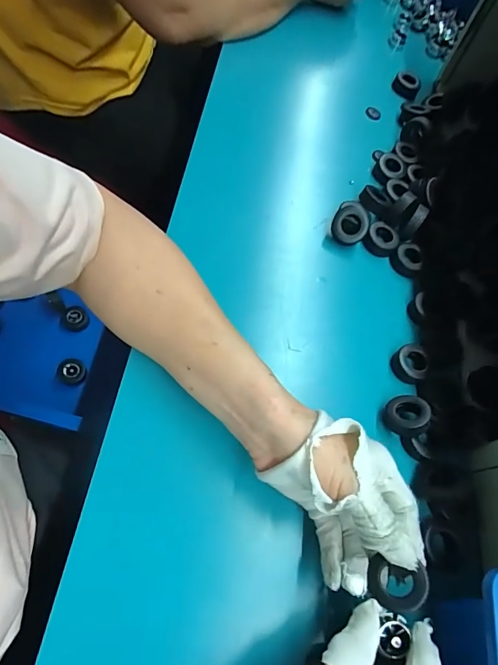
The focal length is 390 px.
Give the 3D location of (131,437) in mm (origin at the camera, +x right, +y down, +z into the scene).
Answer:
(-98, 90, 317)

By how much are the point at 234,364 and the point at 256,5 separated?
20.03 inches

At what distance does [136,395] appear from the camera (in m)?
0.32

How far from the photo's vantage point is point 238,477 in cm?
31.9

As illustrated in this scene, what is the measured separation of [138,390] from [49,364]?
0.32 meters

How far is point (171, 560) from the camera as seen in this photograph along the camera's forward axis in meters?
0.29

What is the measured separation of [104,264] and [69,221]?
0.04 meters

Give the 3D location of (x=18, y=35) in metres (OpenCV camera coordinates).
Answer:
(-0.327, -0.410, 0.639)

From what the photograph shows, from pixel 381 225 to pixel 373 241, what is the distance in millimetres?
26

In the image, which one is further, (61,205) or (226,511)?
(226,511)

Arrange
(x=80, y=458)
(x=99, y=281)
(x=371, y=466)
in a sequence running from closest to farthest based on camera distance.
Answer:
(x=371, y=466), (x=99, y=281), (x=80, y=458)

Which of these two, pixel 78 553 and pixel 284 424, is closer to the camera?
pixel 284 424

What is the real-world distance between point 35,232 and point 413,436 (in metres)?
0.32

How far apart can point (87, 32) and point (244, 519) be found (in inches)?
27.57

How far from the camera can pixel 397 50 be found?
65.8 centimetres

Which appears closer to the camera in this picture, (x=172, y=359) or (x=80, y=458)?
(x=172, y=359)

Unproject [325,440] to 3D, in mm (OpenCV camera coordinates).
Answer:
(48, 70, 236)

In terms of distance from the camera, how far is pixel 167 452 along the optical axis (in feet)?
1.05

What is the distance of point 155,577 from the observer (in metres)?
0.28

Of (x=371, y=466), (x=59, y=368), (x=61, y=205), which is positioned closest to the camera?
(x=371, y=466)

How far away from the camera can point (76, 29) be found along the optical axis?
635mm

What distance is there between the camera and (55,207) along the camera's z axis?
26.6 centimetres

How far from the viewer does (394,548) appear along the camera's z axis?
0.739ft
